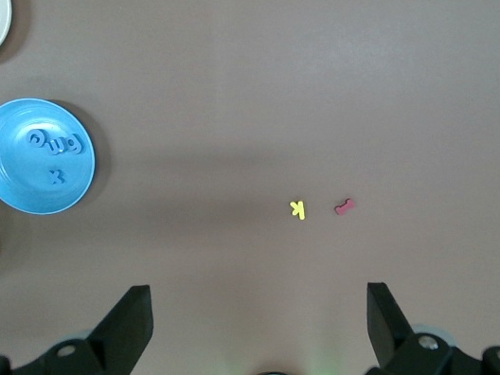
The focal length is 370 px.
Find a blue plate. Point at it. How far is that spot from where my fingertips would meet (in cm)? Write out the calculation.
Where the fingertips would meet: at (259, 290), depth ≈ 16.4 cm
Blue plate: at (36, 150), depth ≈ 62.5 cm
Ahead = object depth − fingertip depth = 62.5 − 16.4 = 46.1 cm
Right of the fingertips ≈ -41.4 cm
Down from the fingertips ≈ -7.1 cm
Distance = √(ahead² + right² + down²) = √(46.1² + (-41.4)² + (-7.1)²) = 62.4 cm
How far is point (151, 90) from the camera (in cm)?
61.6
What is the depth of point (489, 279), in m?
0.663
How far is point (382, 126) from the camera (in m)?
0.620
